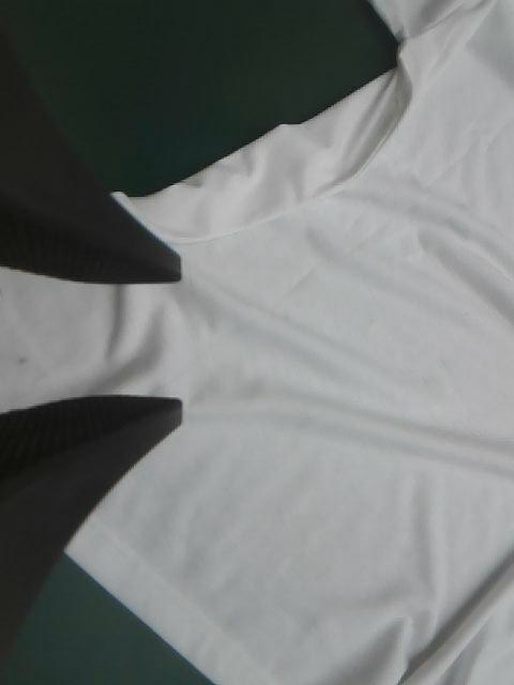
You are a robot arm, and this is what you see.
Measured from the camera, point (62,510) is 72 mm away.
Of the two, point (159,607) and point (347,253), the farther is point (347,253).
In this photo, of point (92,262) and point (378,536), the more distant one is point (378,536).
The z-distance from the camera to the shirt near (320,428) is 302 mm.
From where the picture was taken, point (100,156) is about 278 mm away.
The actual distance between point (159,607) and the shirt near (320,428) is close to 123 mm.
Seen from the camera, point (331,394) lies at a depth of 305 mm.
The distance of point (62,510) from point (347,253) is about 263 mm.
